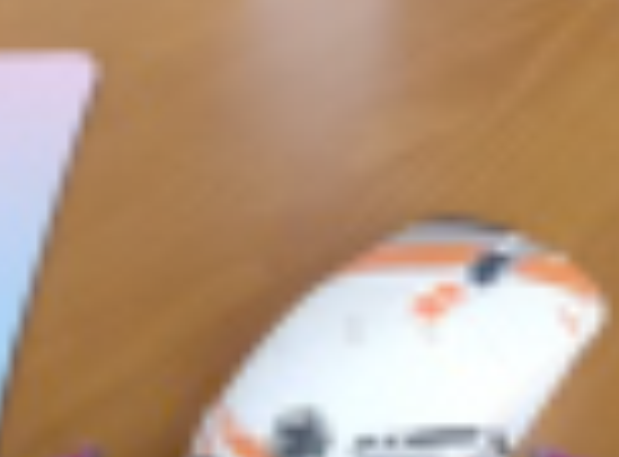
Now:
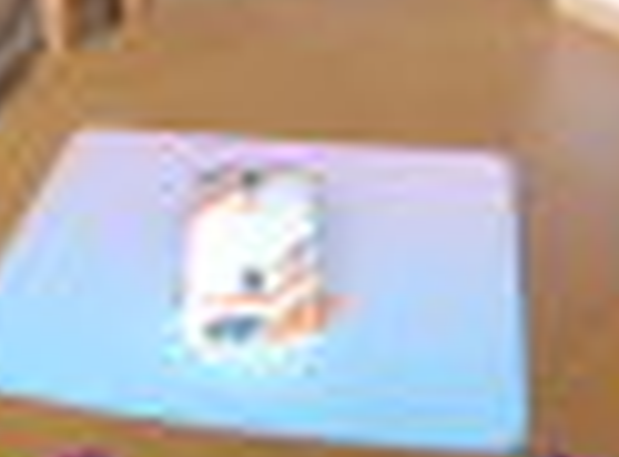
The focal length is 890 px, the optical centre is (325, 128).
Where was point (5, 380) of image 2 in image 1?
out of view
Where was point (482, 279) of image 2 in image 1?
[1, 225]
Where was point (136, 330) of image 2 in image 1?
out of view
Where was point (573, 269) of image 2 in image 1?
[149, 206]
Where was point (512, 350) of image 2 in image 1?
[9, 334]
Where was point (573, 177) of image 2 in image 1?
[193, 79]
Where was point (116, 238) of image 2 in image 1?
out of view
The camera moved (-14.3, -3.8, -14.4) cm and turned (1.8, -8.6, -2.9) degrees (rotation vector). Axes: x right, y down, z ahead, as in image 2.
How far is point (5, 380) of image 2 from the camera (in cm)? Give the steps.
Same point in image 1: out of view, so can't triangulate
Depth by eye ≈ 37.3 cm
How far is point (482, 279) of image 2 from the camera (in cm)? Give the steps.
Same point in image 1: (1, 225)
Lens distortion: too large to triangulate
Depth by eye ≈ 43.2 cm
